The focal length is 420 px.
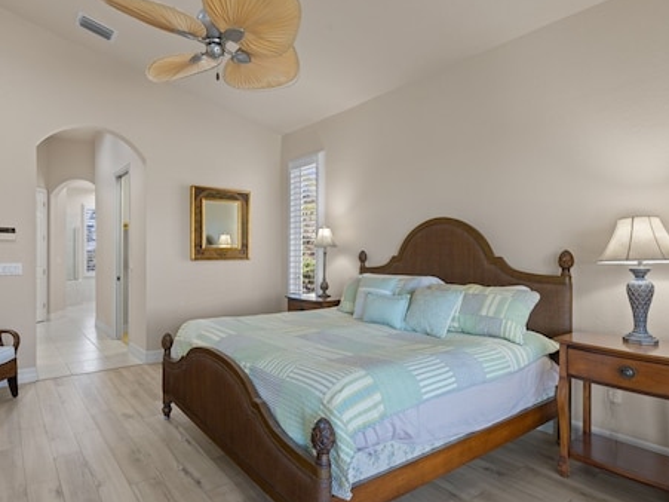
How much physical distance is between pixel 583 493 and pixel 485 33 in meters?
3.14

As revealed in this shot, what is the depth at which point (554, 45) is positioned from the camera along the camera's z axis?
3.23 meters

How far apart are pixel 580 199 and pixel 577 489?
1834 millimetres

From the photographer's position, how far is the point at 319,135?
5256mm

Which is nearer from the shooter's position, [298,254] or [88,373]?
[88,373]

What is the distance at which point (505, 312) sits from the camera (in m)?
2.86

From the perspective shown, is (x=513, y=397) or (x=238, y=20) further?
(x=513, y=397)

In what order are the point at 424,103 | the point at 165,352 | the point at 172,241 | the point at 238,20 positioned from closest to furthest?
the point at 238,20, the point at 165,352, the point at 424,103, the point at 172,241

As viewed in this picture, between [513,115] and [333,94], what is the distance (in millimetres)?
1905

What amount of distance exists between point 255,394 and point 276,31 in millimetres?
1811

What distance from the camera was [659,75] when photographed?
9.12 feet

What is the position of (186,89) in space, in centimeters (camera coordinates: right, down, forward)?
(-180, -193, 496)

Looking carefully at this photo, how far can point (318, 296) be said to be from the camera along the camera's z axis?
16.5 feet

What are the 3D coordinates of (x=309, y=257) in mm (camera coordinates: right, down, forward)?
(-351, 91, 5440)

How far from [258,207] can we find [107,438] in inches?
136

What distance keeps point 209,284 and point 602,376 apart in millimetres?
4084

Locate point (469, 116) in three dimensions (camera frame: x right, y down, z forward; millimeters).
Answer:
(1125, -1138, 3737)

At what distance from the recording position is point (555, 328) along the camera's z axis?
313 cm

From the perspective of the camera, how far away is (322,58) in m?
3.93

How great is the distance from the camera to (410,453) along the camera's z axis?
1992 millimetres

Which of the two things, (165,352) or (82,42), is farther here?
(82,42)

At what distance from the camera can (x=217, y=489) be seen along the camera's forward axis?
2.25 m

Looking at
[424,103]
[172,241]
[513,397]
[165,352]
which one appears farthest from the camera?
[172,241]
